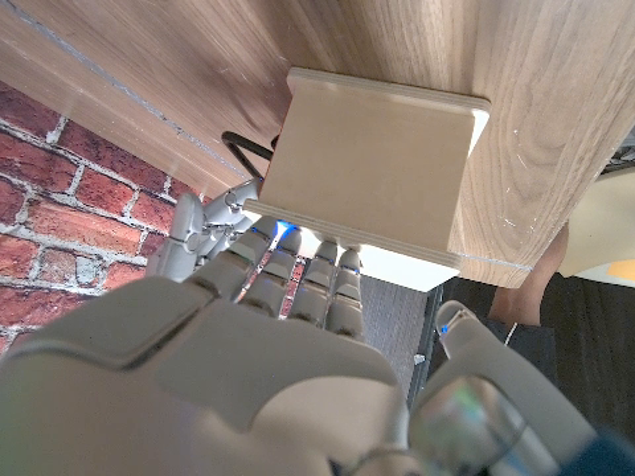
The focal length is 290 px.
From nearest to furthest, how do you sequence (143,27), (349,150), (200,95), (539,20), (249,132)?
1. (539,20)
2. (349,150)
3. (143,27)
4. (200,95)
5. (249,132)

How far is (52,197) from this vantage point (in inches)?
21.47

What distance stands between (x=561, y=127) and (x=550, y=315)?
2205 millimetres

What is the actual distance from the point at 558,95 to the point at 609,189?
150.9cm

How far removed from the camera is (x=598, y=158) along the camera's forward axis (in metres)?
0.209

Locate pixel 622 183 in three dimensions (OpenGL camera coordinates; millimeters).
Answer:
(1271, 211, -1118)

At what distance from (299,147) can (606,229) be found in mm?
1871

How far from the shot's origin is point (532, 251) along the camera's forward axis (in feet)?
1.390

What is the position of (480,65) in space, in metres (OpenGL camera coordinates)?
(0.101, 0.098, -0.175)

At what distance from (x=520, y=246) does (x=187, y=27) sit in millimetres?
471

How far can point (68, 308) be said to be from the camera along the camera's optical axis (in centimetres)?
57.5

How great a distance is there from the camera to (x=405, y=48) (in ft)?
0.599

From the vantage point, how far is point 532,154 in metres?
0.230

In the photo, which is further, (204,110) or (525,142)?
(204,110)

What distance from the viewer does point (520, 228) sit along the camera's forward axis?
36.0 centimetres

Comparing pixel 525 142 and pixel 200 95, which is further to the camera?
pixel 200 95

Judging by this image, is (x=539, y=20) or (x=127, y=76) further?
(x=127, y=76)

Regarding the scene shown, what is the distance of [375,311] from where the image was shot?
80.48 inches

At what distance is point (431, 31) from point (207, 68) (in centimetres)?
19.5

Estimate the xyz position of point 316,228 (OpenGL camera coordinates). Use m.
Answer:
(0.001, 0.006, -0.191)

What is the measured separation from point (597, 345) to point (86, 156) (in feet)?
8.285

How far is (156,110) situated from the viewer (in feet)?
1.281

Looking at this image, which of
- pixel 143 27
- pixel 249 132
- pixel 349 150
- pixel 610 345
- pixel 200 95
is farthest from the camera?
pixel 610 345
